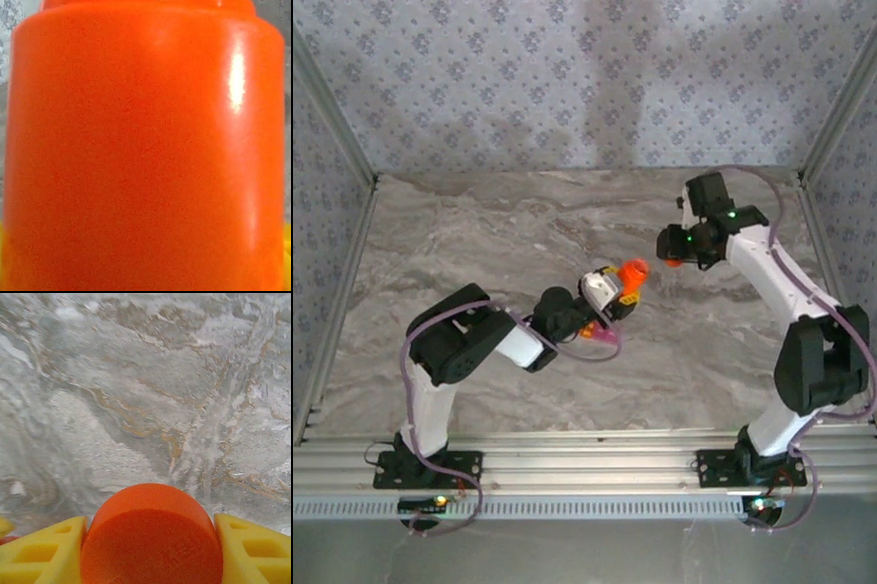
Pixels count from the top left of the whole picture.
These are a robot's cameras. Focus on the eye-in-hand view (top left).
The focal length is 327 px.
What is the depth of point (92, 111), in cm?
4.7
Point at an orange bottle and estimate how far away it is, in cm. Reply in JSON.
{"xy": [143, 140], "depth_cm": 4.7}
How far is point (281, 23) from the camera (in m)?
0.54
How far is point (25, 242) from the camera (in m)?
0.05
